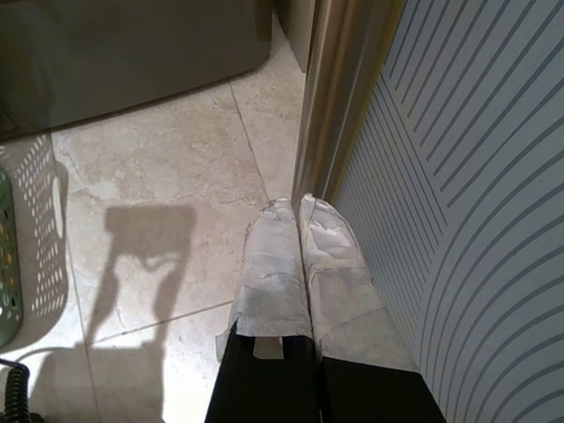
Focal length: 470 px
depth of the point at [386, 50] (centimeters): 32.4
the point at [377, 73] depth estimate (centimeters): 34.6
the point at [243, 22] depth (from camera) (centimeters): 73.0
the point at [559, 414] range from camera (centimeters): 23.1
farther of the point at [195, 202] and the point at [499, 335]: point at [195, 202]
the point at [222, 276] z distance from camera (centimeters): 71.3
